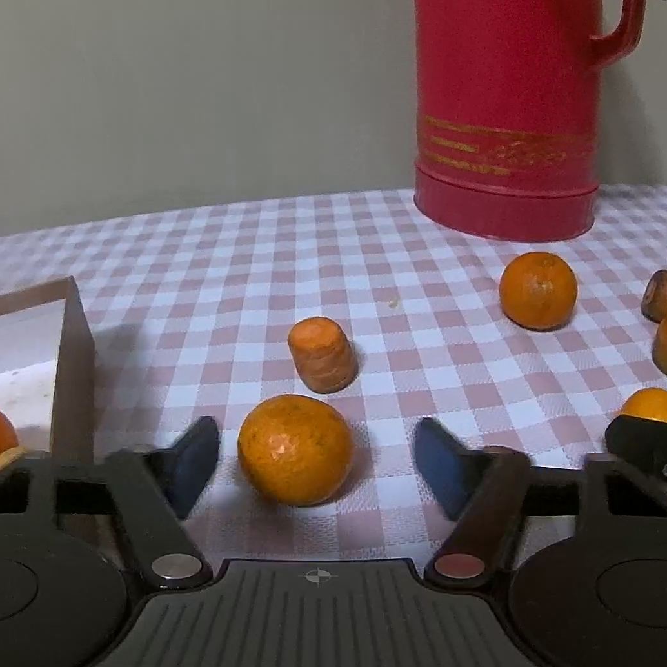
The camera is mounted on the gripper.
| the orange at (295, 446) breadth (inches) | 1.5 |
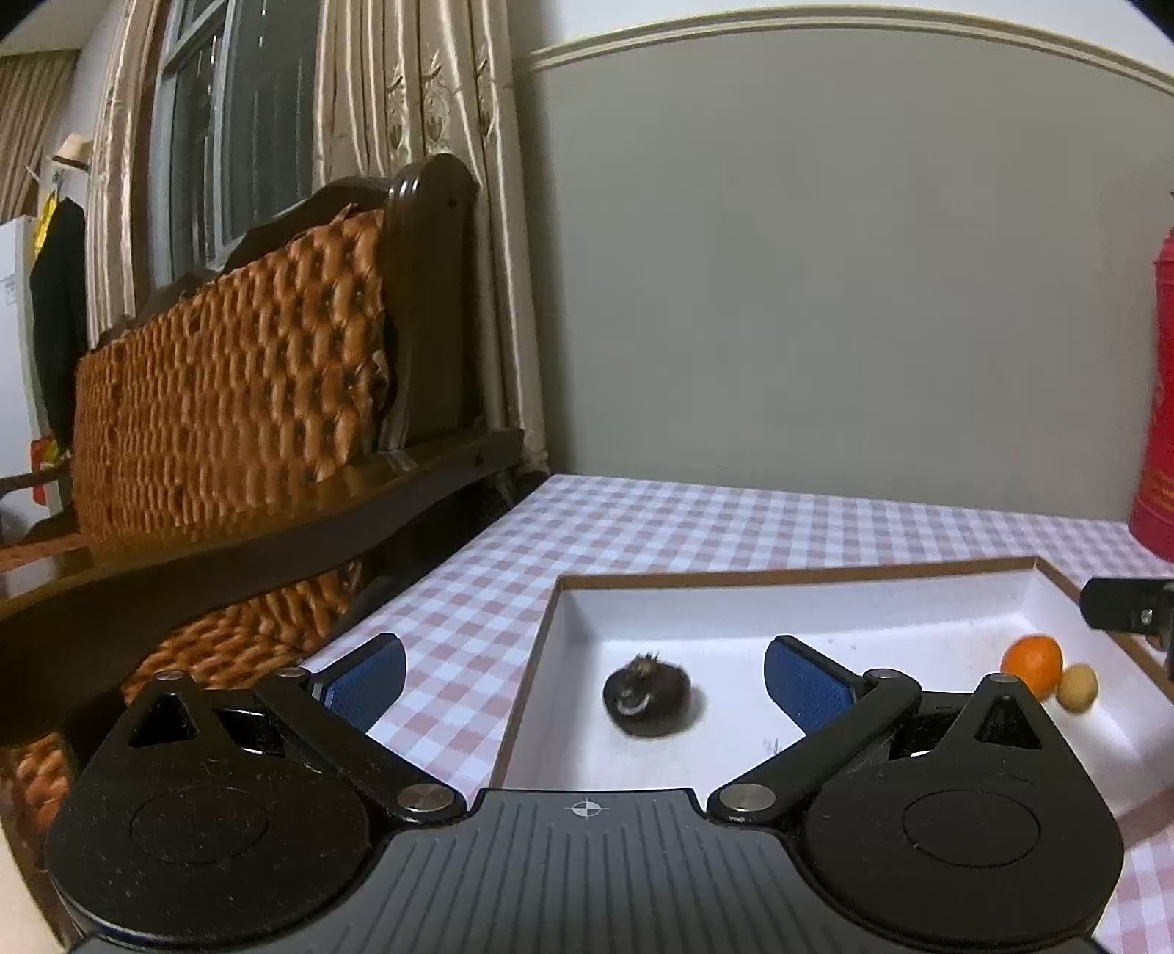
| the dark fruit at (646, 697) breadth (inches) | 1.7 |
